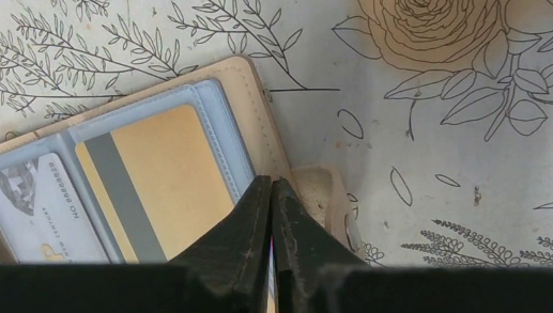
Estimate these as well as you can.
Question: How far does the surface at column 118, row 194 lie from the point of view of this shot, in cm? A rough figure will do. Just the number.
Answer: 17

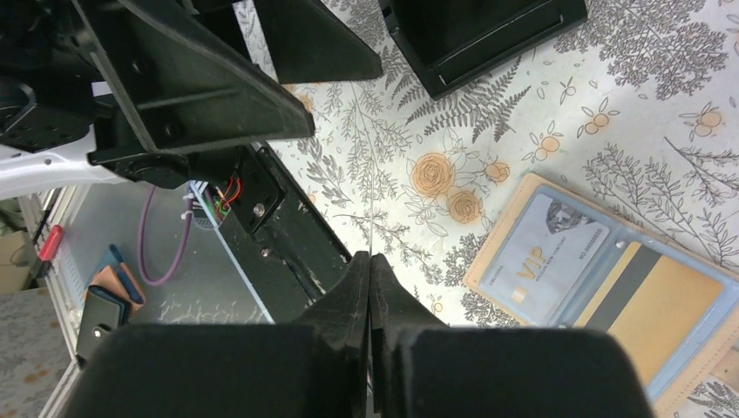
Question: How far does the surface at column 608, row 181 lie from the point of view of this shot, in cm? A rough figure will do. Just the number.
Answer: 27

